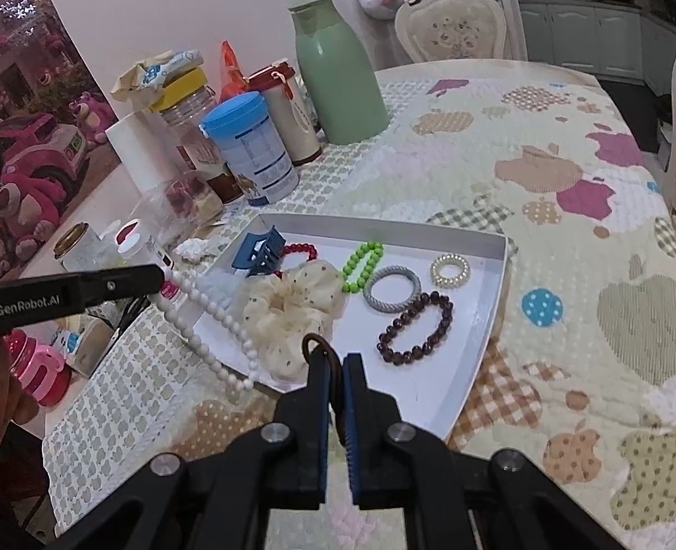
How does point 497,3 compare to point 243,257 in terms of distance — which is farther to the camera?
point 497,3

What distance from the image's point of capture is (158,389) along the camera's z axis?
0.366m

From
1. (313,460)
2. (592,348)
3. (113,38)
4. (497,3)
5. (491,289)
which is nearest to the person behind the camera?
(313,460)

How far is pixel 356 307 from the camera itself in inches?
13.89

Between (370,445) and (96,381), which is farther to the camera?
(96,381)

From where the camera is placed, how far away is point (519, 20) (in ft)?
4.010

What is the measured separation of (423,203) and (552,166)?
0.648 feet

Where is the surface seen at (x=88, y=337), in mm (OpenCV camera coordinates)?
(-377, 96, 431)

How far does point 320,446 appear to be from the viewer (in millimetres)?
74

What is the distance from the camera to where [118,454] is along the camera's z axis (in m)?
0.312

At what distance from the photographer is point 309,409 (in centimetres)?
8.6

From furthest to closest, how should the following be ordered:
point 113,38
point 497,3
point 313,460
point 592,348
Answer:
point 497,3 > point 113,38 > point 592,348 > point 313,460

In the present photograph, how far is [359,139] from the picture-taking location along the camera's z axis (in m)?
0.618

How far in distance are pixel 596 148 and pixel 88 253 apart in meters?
0.808

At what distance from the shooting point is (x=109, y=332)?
1.525 feet

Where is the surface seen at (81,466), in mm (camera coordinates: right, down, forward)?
(-322, 245, 309)

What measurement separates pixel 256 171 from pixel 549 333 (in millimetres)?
459

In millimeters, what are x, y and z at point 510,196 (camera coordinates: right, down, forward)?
(214, -97, 393)

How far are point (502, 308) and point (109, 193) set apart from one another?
0.659m

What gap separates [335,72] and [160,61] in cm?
30.4

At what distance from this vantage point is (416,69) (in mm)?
853

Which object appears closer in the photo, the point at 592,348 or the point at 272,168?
the point at 592,348

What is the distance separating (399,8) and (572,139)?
3.836 feet
